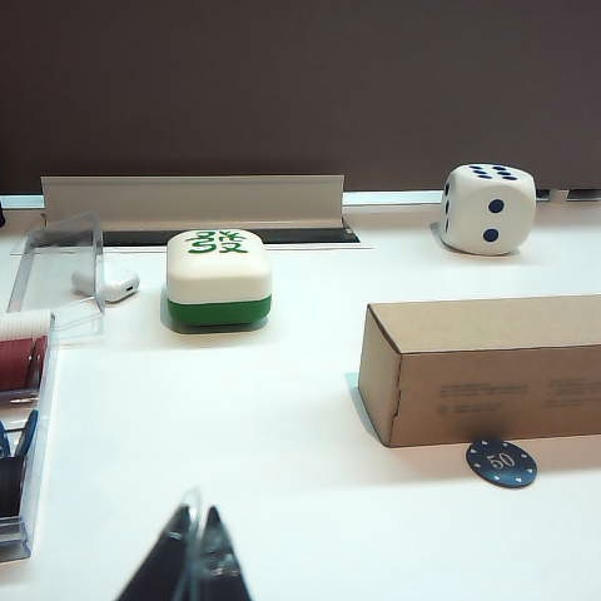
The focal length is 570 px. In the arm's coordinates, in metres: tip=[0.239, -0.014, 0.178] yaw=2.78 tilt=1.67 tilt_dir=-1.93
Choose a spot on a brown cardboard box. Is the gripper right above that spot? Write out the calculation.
Brown cardboard box: pixel (510, 367)
Going straight down, the gripper lands: below the image
Offset right in the image ≈ 0.153 m
Offset up in the image ≈ 0.217 m
Image right, in the arm's axes = (cos(yaw), sin(yaw)) = (cos(2.78), sin(2.78)) = (-0.935, 0.354)
Image up, in the arm's axes = (-sin(yaw), cos(yaw)) = (-0.354, -0.935)
Move = offset right × image right + offset up × image up = 0.153 × (-0.935, 0.354) + 0.217 × (-0.354, -0.935) = (-0.220, -0.149) m
Target = tip + move = (0.239, -0.014) + (-0.220, -0.149) = (0.019, -0.163) m
Length of the move = √((-0.220)² + (-0.149)²) = 0.266 m
Lined up (within 0.02 m)? 0.266 ≥ 0.02, so no
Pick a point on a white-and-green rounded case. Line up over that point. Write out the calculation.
White-and-green rounded case: pixel (218, 277)
Going straight down, the gripper lands: below the image
Offset right in the image ≈ -0.023 m
Offset up in the image ≈ 0.342 m
Image right, in the arm's axes = (cos(yaw), sin(yaw)) = (cos(2.78), sin(2.78)) = (-0.935, 0.354)
Image up, in the arm's axes = (-sin(yaw), cos(yaw)) = (-0.354, -0.935)
Move = offset right × image right + offset up × image up = -0.023 × (-0.935, 0.354) + 0.342 × (-0.354, -0.935) = (-0.100, -0.328) m
Target = tip + move = (0.239, -0.014) + (-0.100, -0.328) = (0.139, -0.342) m
Length of the move = √((-0.100)² + (-0.328)²) = 0.343 m
Lined up already (within 0.02 m)? 0.343 ≥ 0.02, so no
